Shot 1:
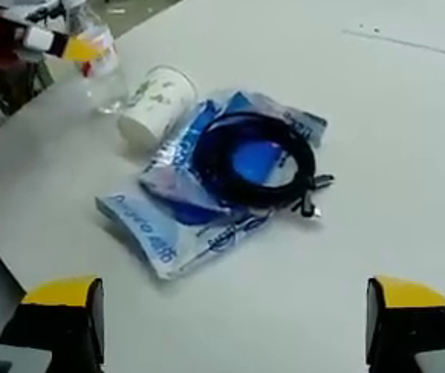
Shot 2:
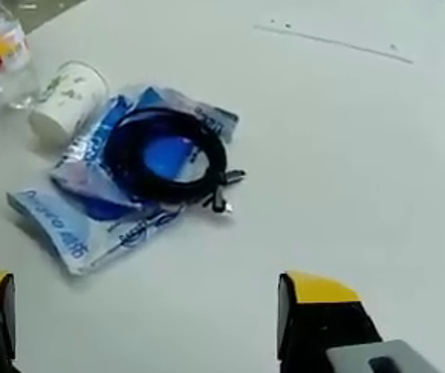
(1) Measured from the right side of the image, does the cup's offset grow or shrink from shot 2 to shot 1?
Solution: shrink
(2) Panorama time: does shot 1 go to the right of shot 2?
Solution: no
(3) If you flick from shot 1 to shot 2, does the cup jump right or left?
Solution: left
